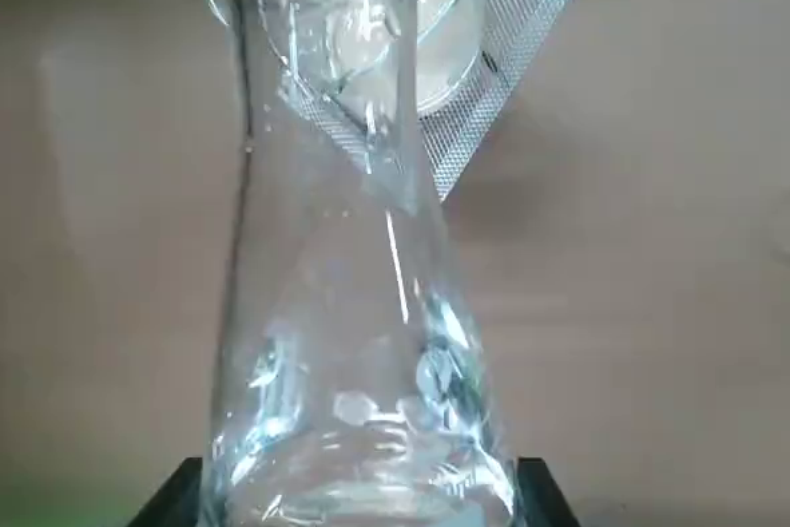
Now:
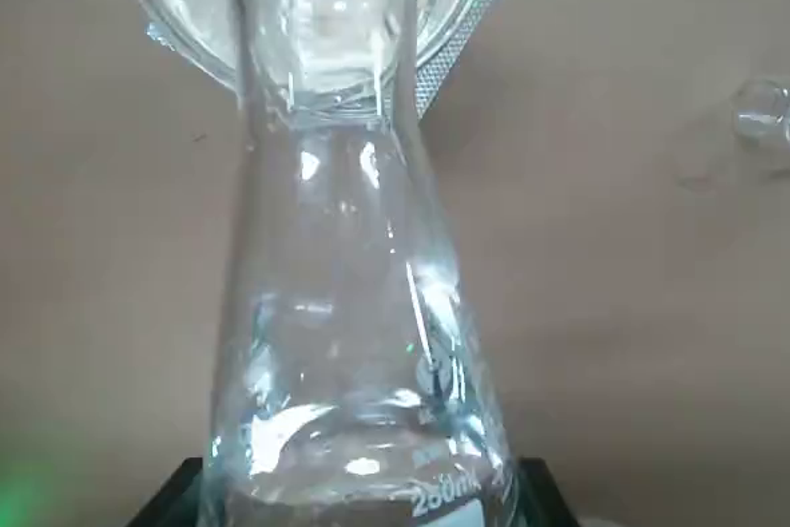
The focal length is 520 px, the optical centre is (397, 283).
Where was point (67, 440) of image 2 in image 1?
[144, 481]
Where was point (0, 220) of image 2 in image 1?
[129, 266]
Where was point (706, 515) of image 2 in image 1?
out of view
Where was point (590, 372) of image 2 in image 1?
[684, 475]
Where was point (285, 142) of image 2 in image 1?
[353, 186]
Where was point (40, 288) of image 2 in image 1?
[148, 329]
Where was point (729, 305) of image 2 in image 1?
out of view
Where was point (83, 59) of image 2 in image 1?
[212, 137]
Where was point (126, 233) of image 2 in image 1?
[223, 284]
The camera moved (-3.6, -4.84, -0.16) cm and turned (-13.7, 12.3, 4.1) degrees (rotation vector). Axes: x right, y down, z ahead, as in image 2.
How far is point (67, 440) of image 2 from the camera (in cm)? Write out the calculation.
Match in image 1: (144, 481)
Lens distortion: small
Without the rotation = (144, 481) rotated by (13.7, -12.3, -4.1) degrees = (24, 387)
Disparity in y = 387 - 440 = -53 px
Pixels from centre = 387 - 283 = 104 px
Depth = (focal length · move down - pixels from centre · move ahead) / disparity = (520 · (-4.84) - 104 · (-0.16)) / (-53) = (-2516.8 - (-16.64)) / (-53) = -2500.16 / (-53) = 47.2 cm
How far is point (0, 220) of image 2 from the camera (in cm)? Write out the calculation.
Match in image 1: (129, 266)
Lens distortion: small
Without the rotation = (129, 266) rotated by (13.7, -12.3, -4.1) degrees = (-52, 153)
Disparity in y = 153 - 220 = -67 px
Pixels from centre = 153 - 283 = -130 px
Depth = (focal length · move down - pixels from centre · move ahead) / disparity = (520 · (-4.84) - (-130) · (-0.16)) / (-67) = (-2516.8 - 20.8) / (-67) = -2537.6 / (-67) = 37.9 cm
